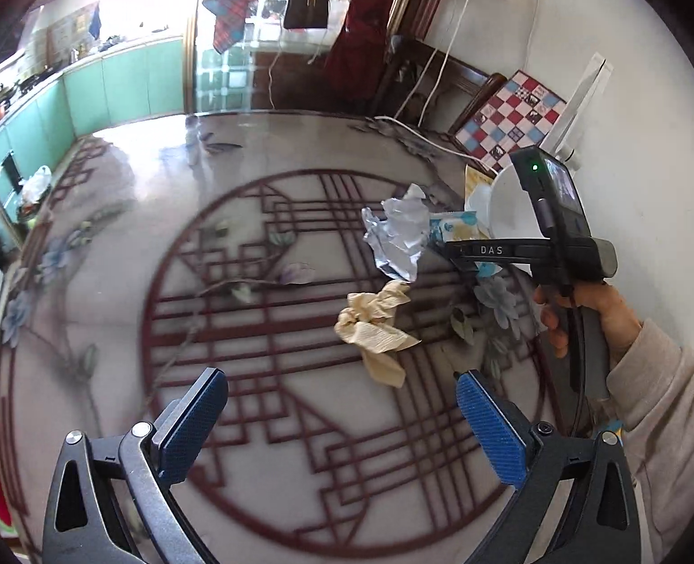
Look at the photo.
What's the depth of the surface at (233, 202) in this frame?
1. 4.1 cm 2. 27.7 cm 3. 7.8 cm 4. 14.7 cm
2
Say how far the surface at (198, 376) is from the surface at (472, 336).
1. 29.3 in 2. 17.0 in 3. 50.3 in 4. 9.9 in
4
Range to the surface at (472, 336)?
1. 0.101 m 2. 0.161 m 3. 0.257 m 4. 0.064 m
3
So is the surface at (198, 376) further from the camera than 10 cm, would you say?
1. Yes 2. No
1
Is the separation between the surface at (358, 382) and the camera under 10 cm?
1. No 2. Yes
1
